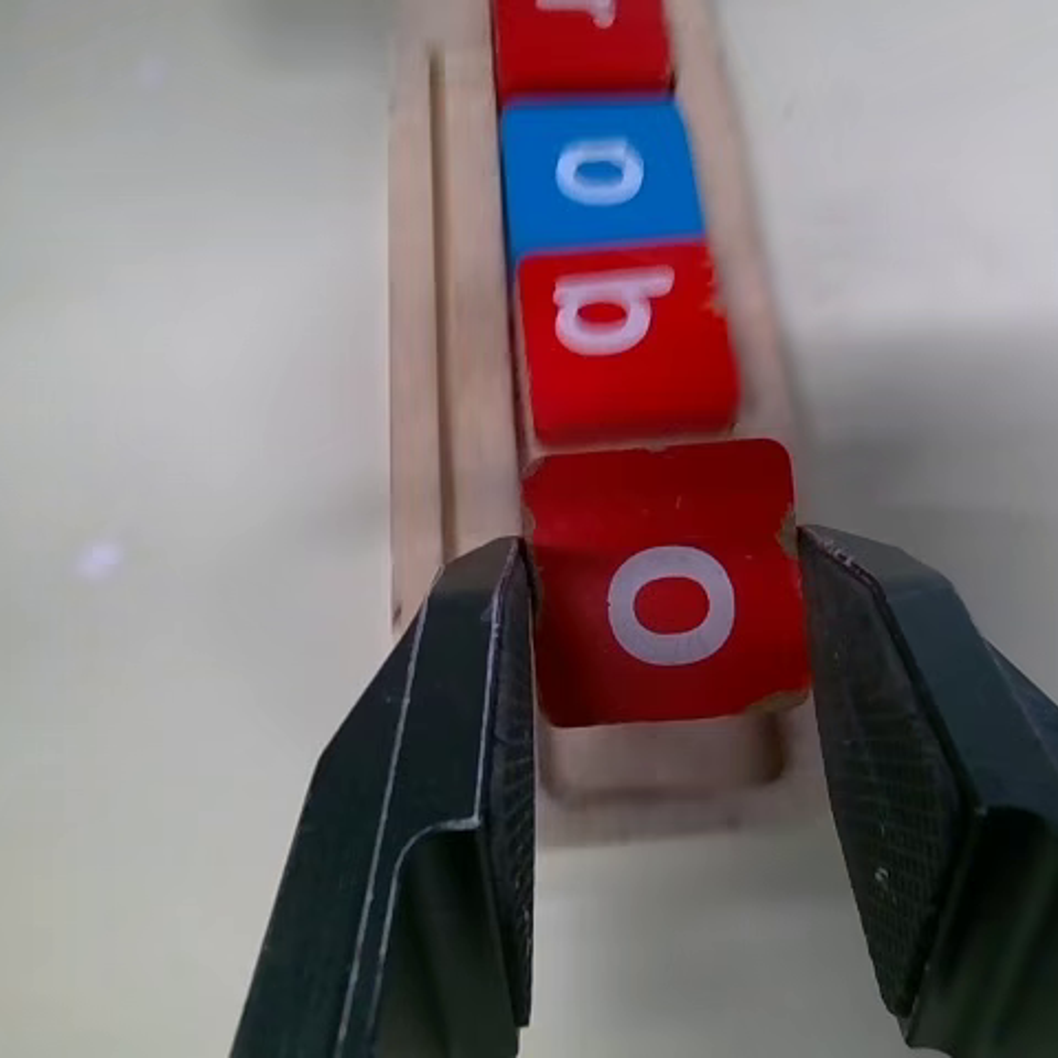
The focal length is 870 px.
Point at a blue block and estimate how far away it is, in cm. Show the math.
Pixel: (598, 170)
Edges: (505, 190), (691, 157)
Size in pixels = sqrt((691 - 505)^2 + (190 - 157)^2) = 189 px
True size ≈ 3.2 cm
Distance from the camera = focal length * true size / size in pixels = 870 * 3.2 / 189 = 14.7 cm
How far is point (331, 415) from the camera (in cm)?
13.3
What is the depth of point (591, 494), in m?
0.105
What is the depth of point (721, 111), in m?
0.158
